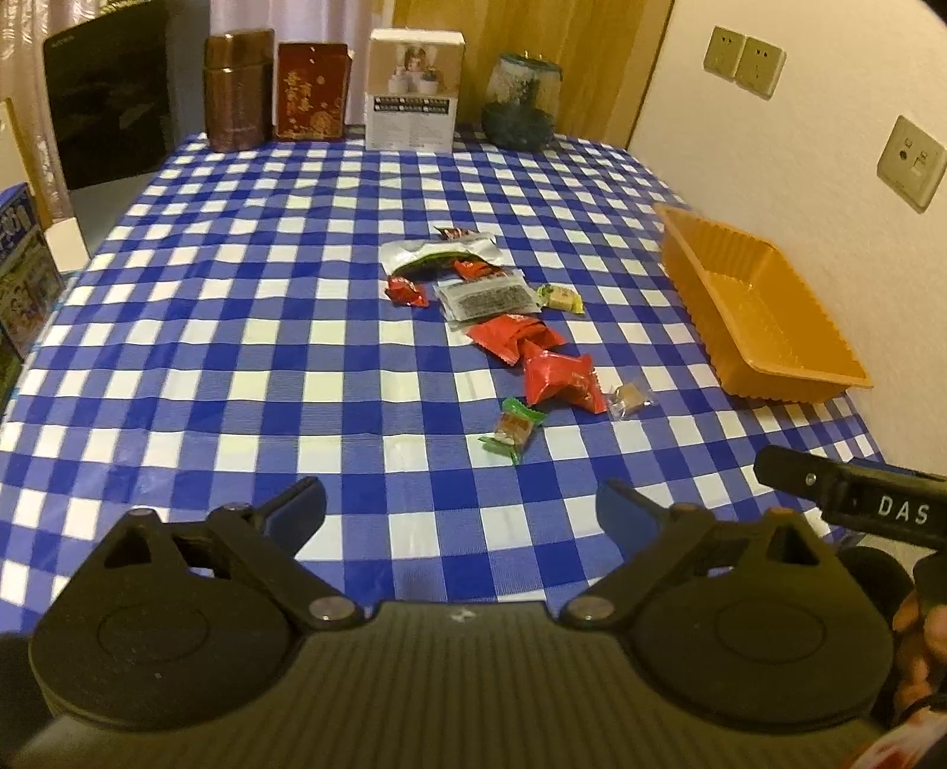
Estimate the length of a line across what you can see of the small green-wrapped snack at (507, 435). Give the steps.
Actual span ≈ 3.6 cm
Edge pixels: (498, 452), (525, 406)
Span in pixels = √((525 − 498)² + (452 − 406)²) = 53 px
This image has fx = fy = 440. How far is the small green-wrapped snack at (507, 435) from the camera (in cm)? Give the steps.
Depth = focal length × actual span / span in pixels = 440 × 3.6 / 53 = 29.9 cm
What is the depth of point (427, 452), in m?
0.282
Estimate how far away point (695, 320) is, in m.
0.412
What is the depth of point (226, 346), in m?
0.311
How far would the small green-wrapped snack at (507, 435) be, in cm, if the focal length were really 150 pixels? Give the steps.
Depth = focal length × actual span / span in pixels = 150 × 3.6 / 53 = 10.2 cm
